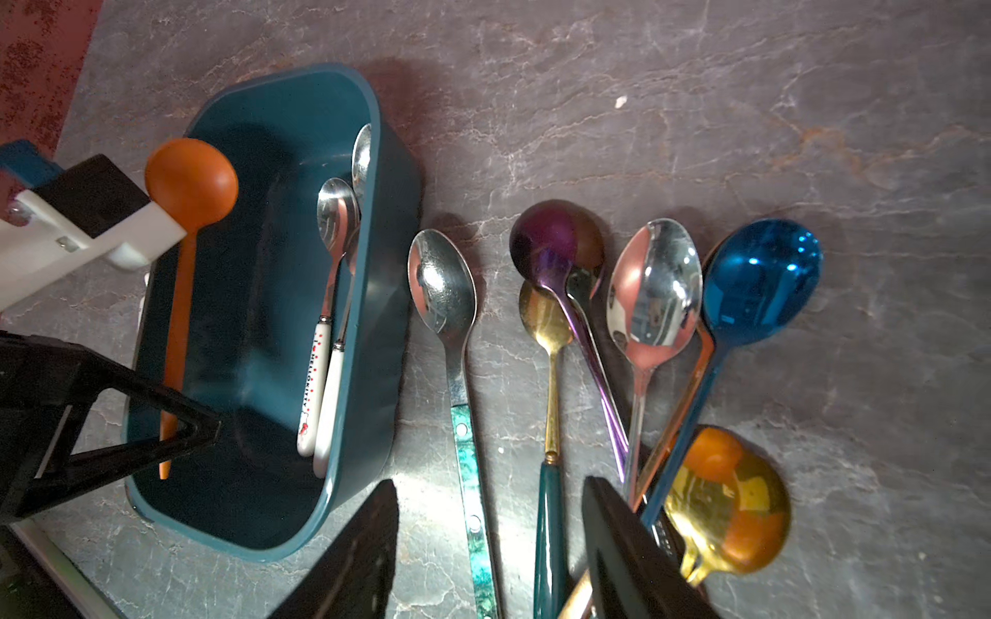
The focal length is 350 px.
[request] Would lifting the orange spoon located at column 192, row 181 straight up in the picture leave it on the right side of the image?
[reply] no
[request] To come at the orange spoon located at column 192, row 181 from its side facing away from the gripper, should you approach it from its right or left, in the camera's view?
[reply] left
